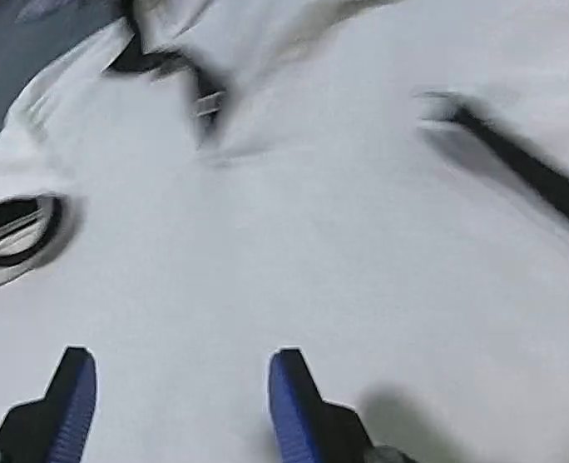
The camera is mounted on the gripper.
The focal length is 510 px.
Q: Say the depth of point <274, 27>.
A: 25.7cm
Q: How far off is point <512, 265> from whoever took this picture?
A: 14.8cm
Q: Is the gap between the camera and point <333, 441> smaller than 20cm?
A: yes
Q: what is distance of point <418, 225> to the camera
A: 17.1cm
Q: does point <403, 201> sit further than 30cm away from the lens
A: no
